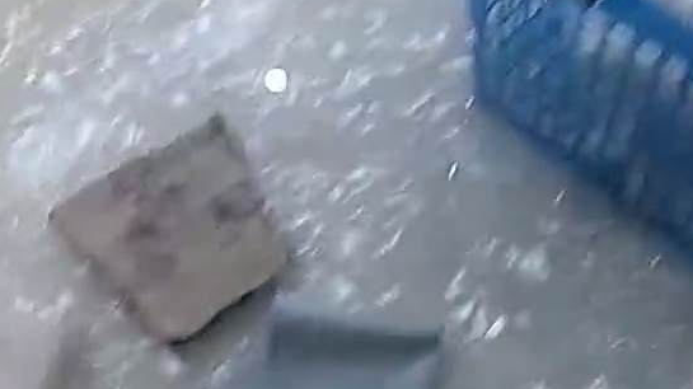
Q: Do you think the grey mottled cloth at <174, 229> is too wide for the gripper fingers if they open to 15cm? Write 1 for yes and 0 for no.
A: 0
Q: Determine whether the grey mottled cloth at <174, 229> must move left or right to become horizontally centred in the image.
A: Right
